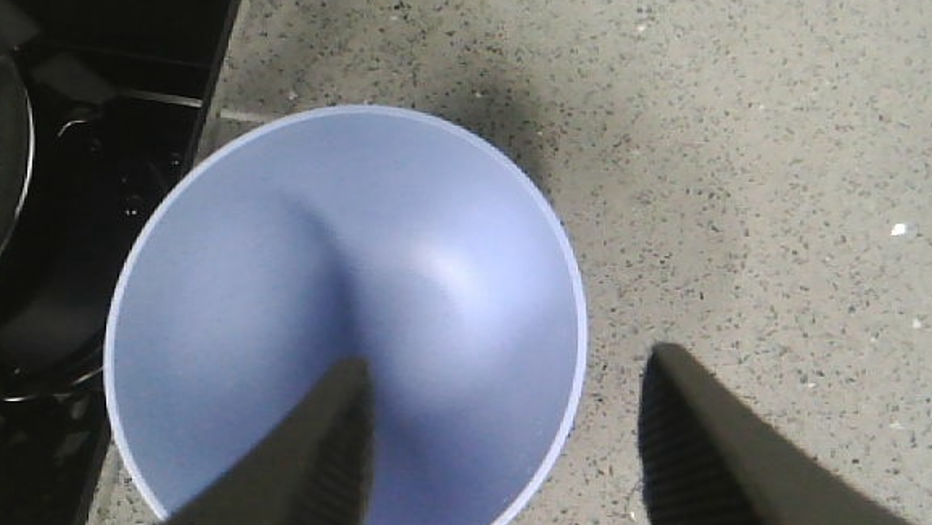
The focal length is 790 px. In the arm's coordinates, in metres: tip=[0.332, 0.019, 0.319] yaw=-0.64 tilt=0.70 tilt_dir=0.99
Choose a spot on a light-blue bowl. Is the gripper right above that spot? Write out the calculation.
Light-blue bowl: pixel (372, 234)
Where the gripper would land: (535, 441)
Offset right in the image ≈ -0.063 m
Offset up in the image ≈ 0.081 m
Image right, in the arm's axes = (cos(yaw), sin(yaw)) = (cos(-0.64), sin(-0.64)) = (0.802, -0.597)
Image up, in the arm's axes = (-sin(yaw), cos(yaw)) = (0.597, 0.802)
Move = offset right × image right + offset up × image up = -0.063 × (0.802, -0.597) + 0.081 × (0.597, 0.802) = (-0.002, 0.103) m
Target = tip + move = (0.332, 0.019) + (-0.002, 0.103) = (0.330, 0.122) m
Length of the move = √((-0.002)² + 0.103²) = 0.103 m
Lined up (within 0.02 m)? 0.103 ≥ 0.02, so no
